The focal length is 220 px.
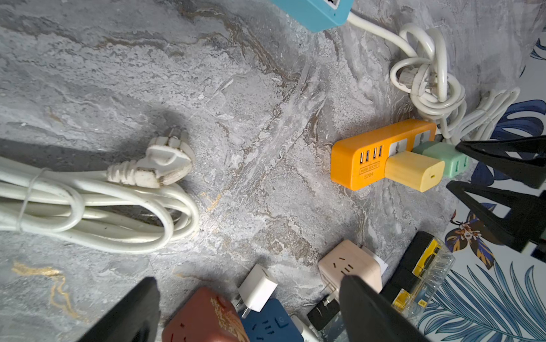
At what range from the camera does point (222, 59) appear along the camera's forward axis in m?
0.17

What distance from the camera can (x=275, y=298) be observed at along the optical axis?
0.29 m

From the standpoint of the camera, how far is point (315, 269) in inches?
12.82

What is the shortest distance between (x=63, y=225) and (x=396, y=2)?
1.156 ft

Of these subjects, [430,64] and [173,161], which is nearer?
[173,161]

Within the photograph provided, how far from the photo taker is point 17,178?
0.12m

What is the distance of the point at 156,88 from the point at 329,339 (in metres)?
0.39

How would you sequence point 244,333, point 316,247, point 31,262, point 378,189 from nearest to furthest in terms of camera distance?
point 31,262 < point 244,333 < point 316,247 < point 378,189

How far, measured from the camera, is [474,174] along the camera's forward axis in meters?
0.57

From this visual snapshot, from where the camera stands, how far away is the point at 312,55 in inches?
8.57

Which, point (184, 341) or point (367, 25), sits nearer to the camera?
point (184, 341)

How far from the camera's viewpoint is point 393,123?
31.7 cm

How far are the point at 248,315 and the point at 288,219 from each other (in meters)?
0.12

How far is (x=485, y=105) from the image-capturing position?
397mm

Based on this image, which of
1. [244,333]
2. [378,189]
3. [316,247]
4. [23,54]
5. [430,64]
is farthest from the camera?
[378,189]

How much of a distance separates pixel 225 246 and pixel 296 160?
11.3 centimetres

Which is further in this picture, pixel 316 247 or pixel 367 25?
pixel 316 247

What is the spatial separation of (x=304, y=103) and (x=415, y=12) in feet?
0.58

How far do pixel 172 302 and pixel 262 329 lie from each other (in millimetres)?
106

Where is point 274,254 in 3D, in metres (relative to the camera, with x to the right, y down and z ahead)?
(0.000, 0.093, 0.273)

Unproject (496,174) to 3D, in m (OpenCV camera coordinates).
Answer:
(0.518, 0.008, 0.577)

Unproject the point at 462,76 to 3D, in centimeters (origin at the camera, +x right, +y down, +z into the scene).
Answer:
(28.9, -13.6, 37.1)

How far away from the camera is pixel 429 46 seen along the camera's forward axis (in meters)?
0.24
